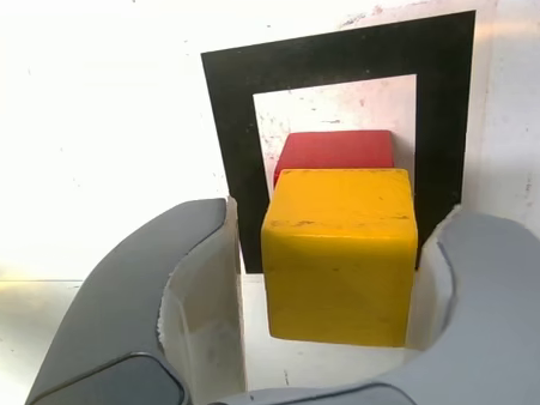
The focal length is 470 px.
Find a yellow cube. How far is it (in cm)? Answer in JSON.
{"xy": [338, 227], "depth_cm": 12.2}
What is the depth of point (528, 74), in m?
0.16
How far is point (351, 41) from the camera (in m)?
0.17
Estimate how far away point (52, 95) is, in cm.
20.7
